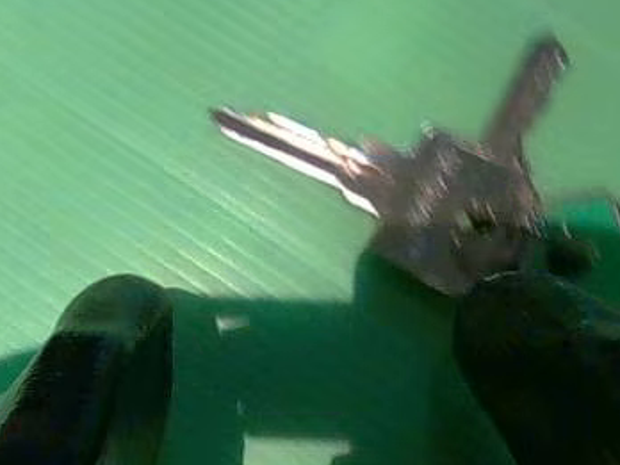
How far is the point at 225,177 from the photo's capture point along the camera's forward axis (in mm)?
125

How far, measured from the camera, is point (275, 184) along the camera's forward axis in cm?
12.6

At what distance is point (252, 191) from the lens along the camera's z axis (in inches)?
4.92

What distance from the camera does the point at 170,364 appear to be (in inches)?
3.49

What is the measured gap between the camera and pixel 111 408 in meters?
0.067

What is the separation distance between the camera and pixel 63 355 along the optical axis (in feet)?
0.234
